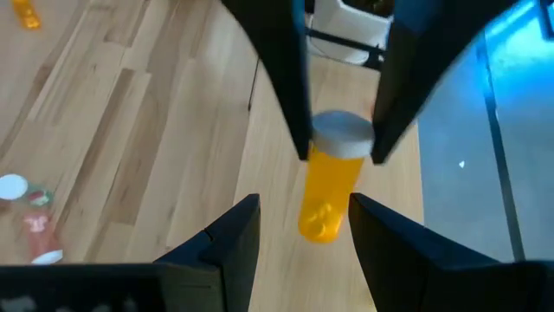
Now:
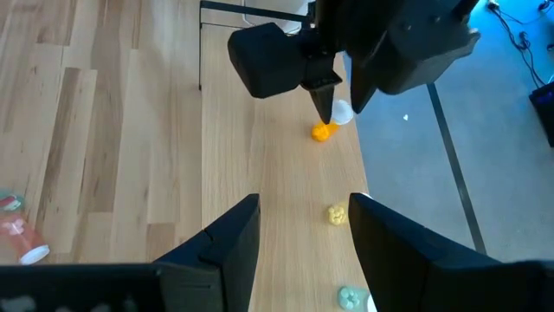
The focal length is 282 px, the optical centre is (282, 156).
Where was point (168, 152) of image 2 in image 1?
[203, 171]
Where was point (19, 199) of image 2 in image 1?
[48, 195]
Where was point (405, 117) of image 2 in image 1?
[461, 164]
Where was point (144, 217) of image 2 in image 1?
[165, 237]
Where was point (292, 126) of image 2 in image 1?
hidden
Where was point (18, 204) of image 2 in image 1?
[46, 200]
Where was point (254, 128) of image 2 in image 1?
[301, 167]
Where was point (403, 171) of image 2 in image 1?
[451, 223]
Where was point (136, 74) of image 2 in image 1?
[188, 83]
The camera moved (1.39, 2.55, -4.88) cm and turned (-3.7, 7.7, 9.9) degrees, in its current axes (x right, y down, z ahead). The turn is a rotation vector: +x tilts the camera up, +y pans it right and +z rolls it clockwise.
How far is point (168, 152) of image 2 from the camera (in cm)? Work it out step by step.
Match in image 1: (203, 171)
Lens distortion: small
With the camera's turn undone = (203, 171) rotated by (3.7, -7.7, -9.9) degrees = (163, 170)
Shift in y = 170 - 152 = 18 px
Pixels from centre = 170 - 156 = 14 px
Depth = (focal length × move down - pixels from centre × move ahead) / shift = (282 × 2.55 - 14 × (-4.88)) / 18 = (719.1 - (-68.32)) / 18 = 787.42 / 18 = 43.7 cm
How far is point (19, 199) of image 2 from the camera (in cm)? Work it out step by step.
Match in image 1: (48, 195)
Lens distortion: small
With the camera's turn undone = (48, 195) rotated by (3.7, -7.7, -9.9) degrees = (-10, 228)
Shift in x = -10 - 19 = -29 px
Pixels from centre = -10 - 282 = -292 px
Depth = (focal length × move right - pixels from centre × move ahead) / shift = (282 × 1.39 - (-292) × (-4.88)) / (-29) = (391.98 - 1424.96) / (-29) = -1032.98 / (-29) = 35.6 cm
